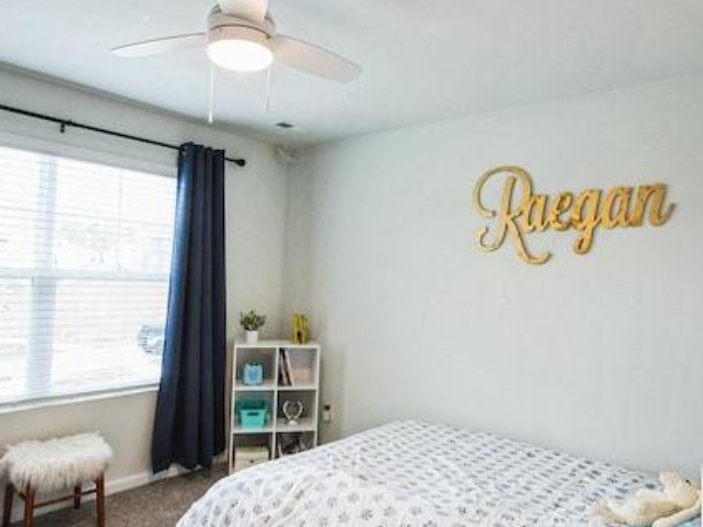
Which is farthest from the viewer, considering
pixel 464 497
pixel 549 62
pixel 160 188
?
pixel 160 188

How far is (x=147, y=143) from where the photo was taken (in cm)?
330

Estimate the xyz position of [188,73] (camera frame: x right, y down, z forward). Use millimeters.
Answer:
(-871, -1007, 2665)

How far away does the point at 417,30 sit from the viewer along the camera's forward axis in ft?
7.01

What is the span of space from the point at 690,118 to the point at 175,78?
263 cm

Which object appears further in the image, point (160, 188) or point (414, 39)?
point (160, 188)

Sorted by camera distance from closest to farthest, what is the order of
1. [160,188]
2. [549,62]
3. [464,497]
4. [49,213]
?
[464,497] < [549,62] < [49,213] < [160,188]

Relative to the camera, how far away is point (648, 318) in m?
2.56

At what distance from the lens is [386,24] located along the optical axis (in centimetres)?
208

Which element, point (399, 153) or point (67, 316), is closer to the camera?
point (67, 316)

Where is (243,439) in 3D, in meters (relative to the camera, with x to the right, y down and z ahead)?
(-0.82, 1.34, 3.73)

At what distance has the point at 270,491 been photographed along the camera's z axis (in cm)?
198

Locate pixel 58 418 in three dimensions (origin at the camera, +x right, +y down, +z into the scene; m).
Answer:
(-1.72, 0.91, 2.87)

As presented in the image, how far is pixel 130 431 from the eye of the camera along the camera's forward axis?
3.21m

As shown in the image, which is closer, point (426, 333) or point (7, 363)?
point (7, 363)

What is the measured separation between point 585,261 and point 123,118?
293 centimetres

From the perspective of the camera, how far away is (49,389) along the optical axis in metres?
2.86

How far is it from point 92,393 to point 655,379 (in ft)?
10.4

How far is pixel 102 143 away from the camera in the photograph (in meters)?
3.09

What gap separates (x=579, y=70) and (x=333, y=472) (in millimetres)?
2201

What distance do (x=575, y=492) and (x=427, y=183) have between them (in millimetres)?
2018

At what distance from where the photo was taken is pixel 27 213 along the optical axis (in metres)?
2.78

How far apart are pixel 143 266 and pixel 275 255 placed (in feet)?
3.69
